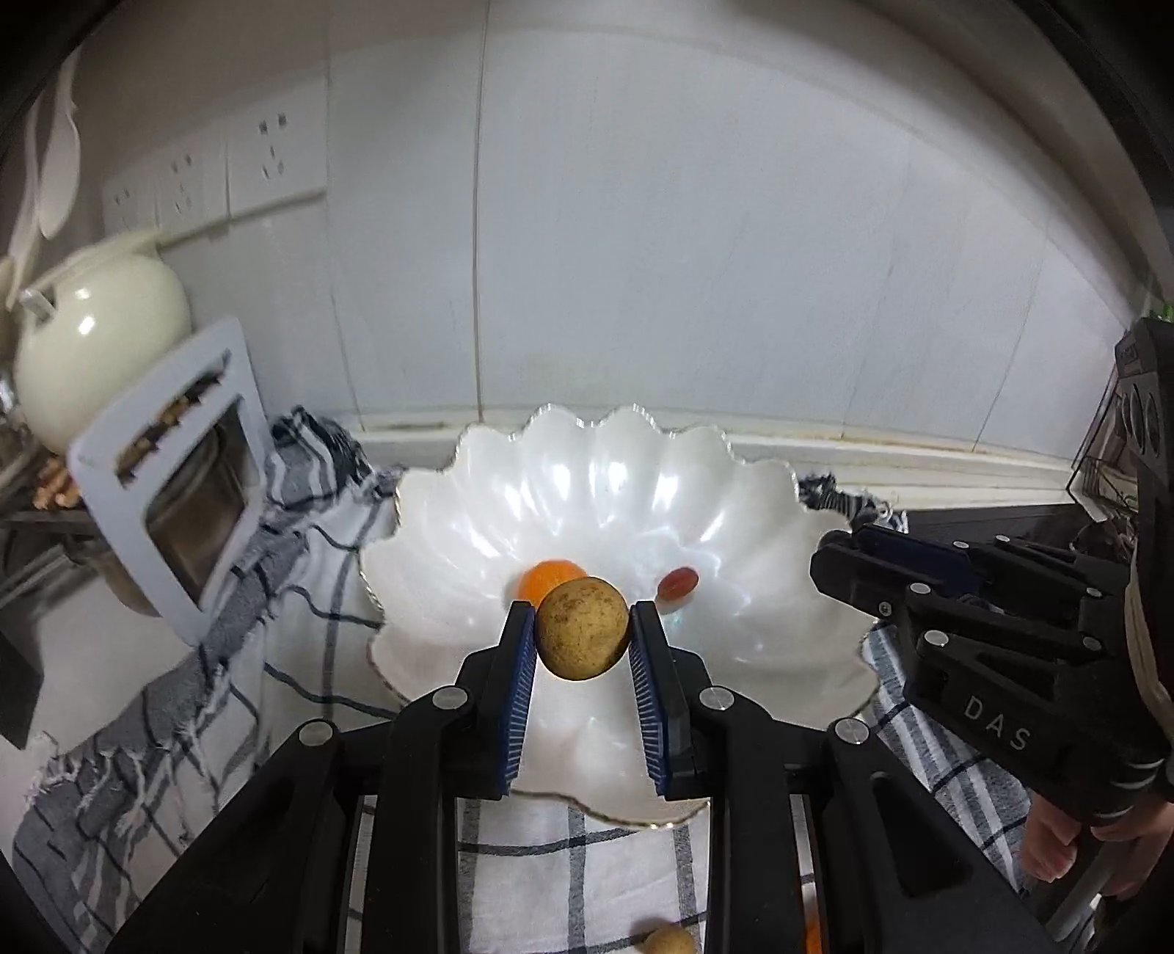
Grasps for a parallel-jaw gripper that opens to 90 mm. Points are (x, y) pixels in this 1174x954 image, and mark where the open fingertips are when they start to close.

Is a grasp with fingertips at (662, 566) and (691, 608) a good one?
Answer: Yes

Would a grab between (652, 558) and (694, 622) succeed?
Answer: Yes

